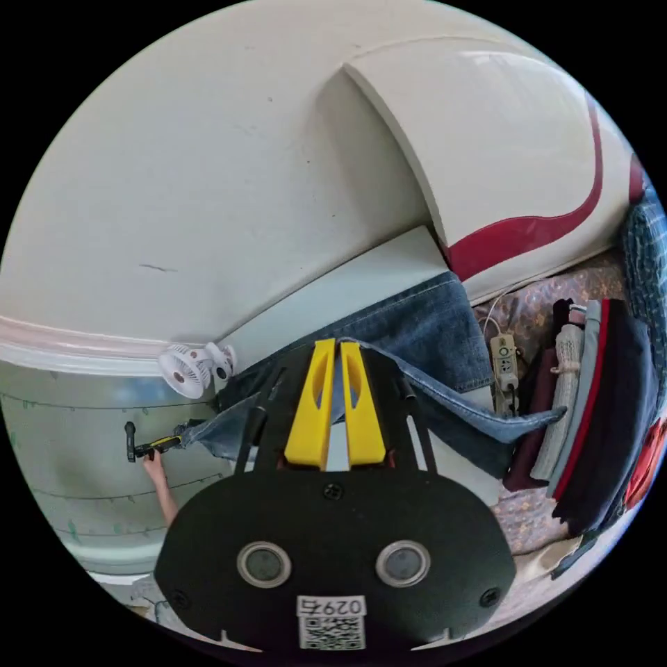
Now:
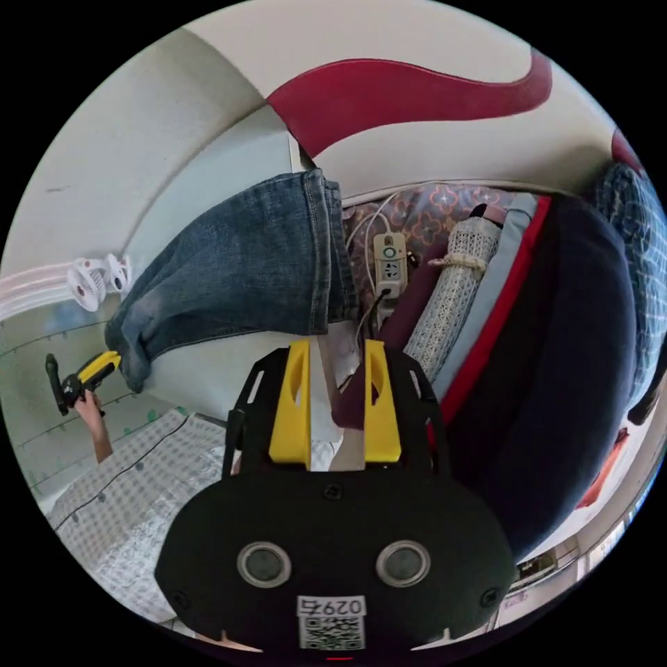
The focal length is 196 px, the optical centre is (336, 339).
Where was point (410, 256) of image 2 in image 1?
[516, 351]
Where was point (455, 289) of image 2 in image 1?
[569, 391]
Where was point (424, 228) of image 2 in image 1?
[523, 326]
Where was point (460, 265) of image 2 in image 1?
[569, 371]
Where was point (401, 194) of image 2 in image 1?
[503, 299]
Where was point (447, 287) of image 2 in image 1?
[564, 389]
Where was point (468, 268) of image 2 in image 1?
[573, 372]
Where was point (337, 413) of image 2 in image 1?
[506, 482]
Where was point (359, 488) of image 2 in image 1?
on the gripper
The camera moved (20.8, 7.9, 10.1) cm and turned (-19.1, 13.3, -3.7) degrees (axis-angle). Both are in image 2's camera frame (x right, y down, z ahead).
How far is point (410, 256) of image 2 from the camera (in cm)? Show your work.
In image 1: (516, 351)
Lens distortion: too large to triangulate
Depth by eye ≈ 35.3 cm
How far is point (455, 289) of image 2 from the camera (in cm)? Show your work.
In image 1: (569, 391)
Lens distortion: too large to triangulate
Depth by eye ≈ 17.0 cm
